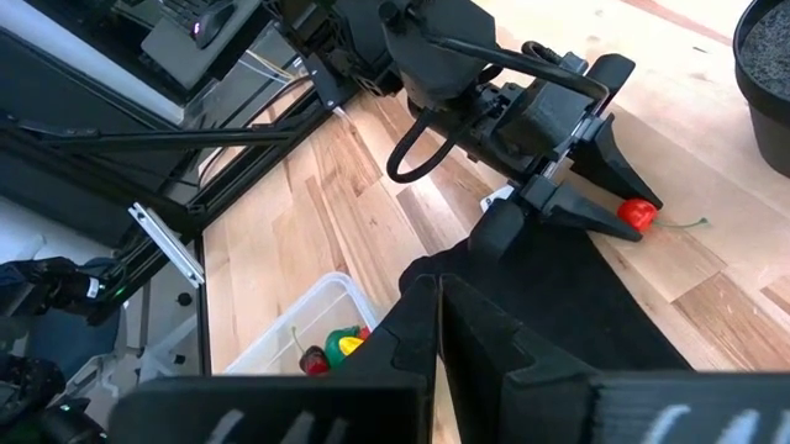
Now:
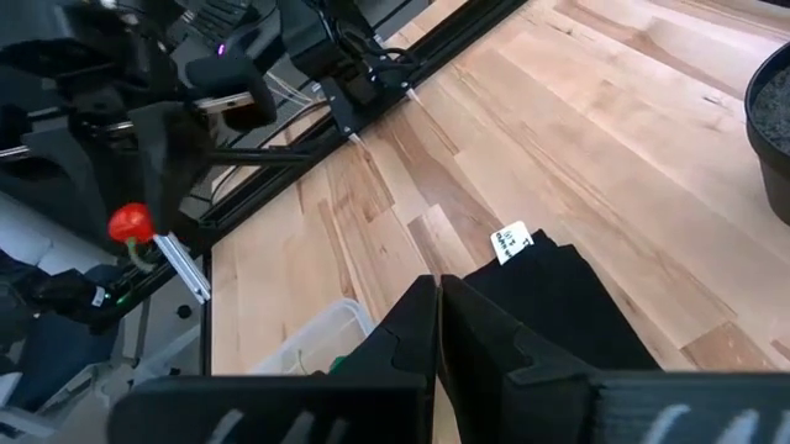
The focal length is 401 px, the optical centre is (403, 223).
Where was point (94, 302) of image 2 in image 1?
[89, 294]
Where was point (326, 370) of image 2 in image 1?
[322, 346]
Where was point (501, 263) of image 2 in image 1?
hidden
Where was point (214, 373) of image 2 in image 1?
[212, 359]
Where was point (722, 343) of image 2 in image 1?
[713, 294]
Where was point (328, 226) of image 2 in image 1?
[318, 202]
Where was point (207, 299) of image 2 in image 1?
[202, 283]
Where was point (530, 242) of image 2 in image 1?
hidden
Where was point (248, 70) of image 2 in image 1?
moved
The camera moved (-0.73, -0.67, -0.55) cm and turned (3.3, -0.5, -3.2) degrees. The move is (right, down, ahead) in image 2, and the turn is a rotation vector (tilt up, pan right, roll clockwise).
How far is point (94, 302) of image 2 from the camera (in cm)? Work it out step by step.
Match in image 1: (89, 294)
Lens distortion: small
Without the rotation = (89, 294) rotated by (-3.3, 0.5, 3.2) degrees = (87, 300)
Shift in x = 87 - 94 = -7 px, too small to triangulate
Depth ~ 68.5 cm
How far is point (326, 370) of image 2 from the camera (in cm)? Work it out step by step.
Match in image 1: (322, 346)
Lens distortion: small
Without the rotation = (322, 346) rotated by (-3.3, 0.5, 3.2) degrees = (317, 367)
Shift in x = 317 - 326 = -9 px, too small to triangulate
Depth ~ 36.9 cm
